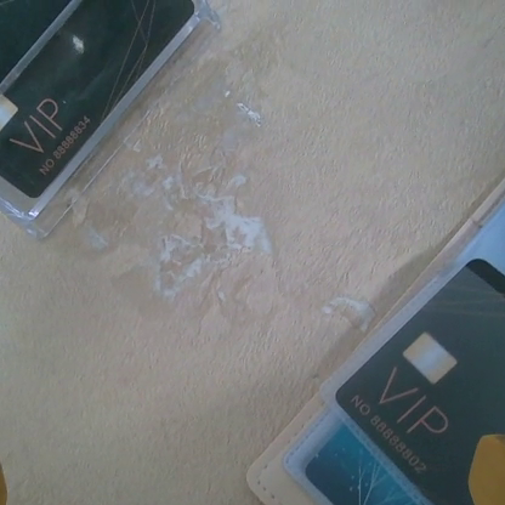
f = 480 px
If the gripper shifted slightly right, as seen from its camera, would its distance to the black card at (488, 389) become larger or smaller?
Smaller
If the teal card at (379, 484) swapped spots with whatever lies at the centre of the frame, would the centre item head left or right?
Right
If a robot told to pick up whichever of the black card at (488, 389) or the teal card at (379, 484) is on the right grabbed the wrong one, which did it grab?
The teal card
